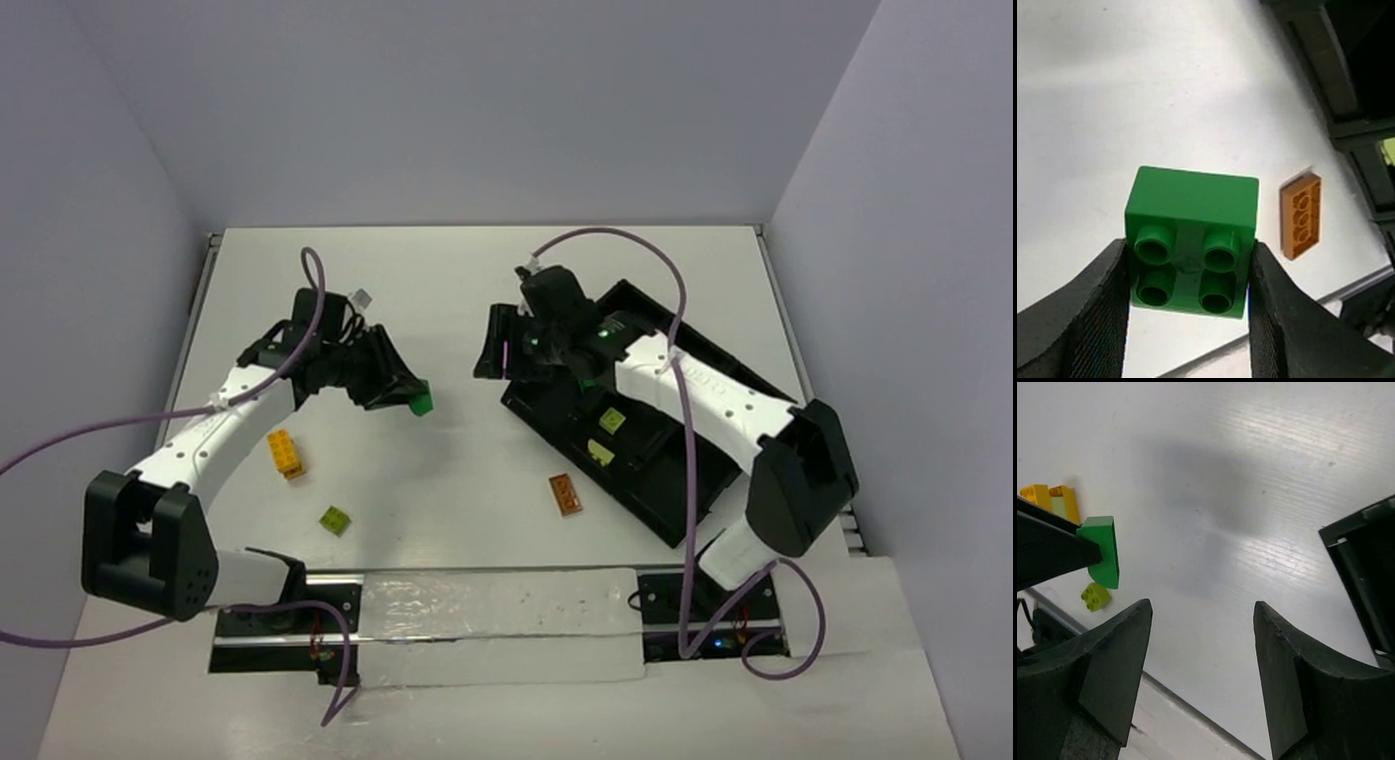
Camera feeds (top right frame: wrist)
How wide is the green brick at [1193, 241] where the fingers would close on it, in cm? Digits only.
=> 3.1
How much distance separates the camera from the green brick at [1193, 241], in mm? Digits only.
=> 134
